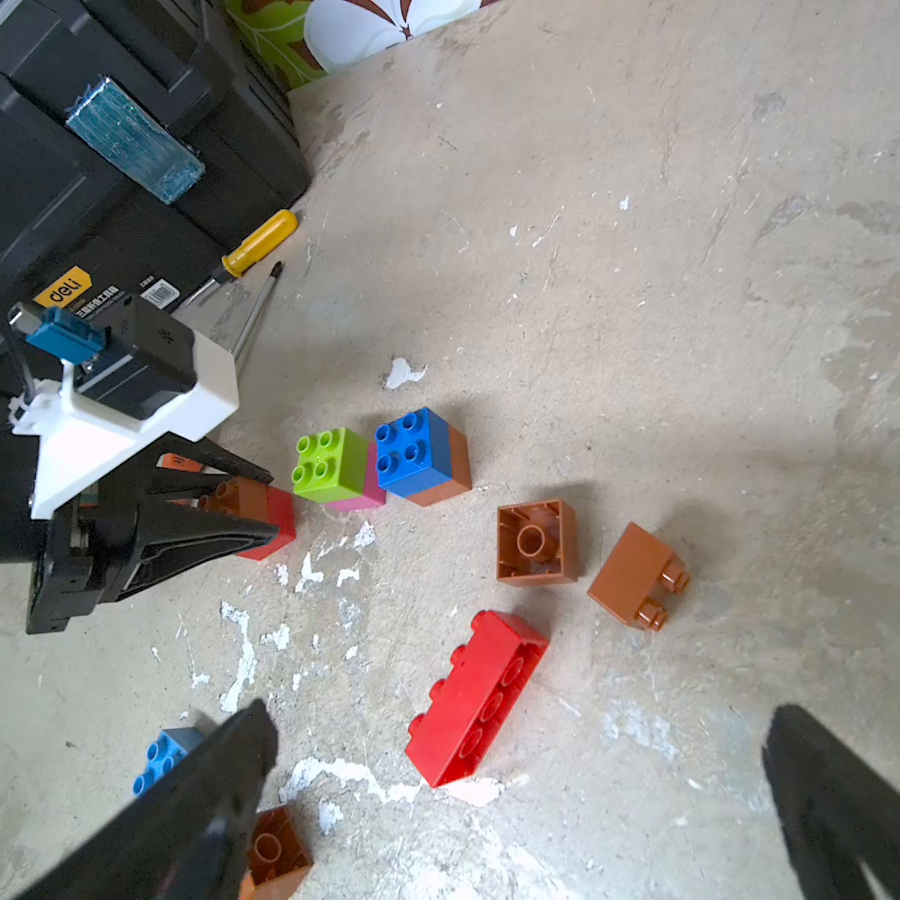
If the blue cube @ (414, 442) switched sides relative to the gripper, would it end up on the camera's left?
no
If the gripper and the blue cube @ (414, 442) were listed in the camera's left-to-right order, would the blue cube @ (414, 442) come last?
no
